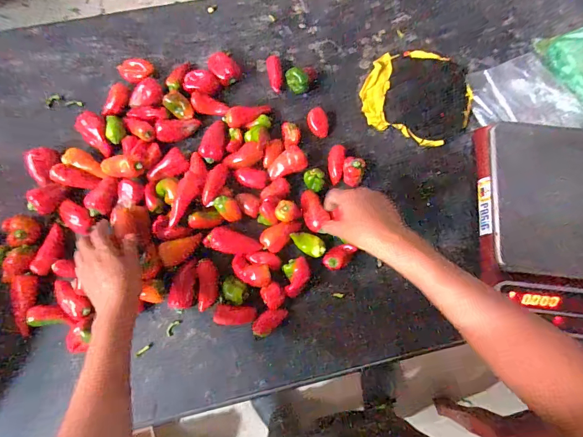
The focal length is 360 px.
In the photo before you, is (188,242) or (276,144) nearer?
(188,242)

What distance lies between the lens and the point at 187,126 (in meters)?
0.633

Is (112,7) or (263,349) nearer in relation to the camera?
(263,349)

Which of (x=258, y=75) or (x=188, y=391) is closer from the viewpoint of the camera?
(x=188, y=391)

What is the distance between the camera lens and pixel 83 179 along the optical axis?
1.962ft

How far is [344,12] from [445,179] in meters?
0.385

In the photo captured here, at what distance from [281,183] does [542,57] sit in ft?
1.834

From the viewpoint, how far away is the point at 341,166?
621mm

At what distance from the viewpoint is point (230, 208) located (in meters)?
0.577

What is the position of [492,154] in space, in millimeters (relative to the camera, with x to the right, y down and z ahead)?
(300, -96, 544)

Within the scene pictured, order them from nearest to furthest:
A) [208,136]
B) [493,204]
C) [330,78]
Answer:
1. [493,204]
2. [208,136]
3. [330,78]

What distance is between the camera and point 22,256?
0.556 m

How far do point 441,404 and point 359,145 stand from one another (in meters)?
0.915

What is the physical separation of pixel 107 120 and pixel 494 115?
2.244ft

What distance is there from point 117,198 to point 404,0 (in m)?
0.661

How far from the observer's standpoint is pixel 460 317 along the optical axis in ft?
1.226

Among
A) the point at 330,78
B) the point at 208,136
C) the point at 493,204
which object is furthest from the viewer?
the point at 330,78

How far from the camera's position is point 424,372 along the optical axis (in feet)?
3.821

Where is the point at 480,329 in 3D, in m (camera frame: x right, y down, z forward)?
(0.188, 0.111, 0.362)

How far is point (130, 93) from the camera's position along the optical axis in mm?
635

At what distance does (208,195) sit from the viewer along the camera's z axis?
58.1 cm

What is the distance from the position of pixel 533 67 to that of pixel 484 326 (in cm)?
54.5

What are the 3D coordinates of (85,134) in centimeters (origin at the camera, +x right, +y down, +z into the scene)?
(-34.7, -14.2, 61.3)
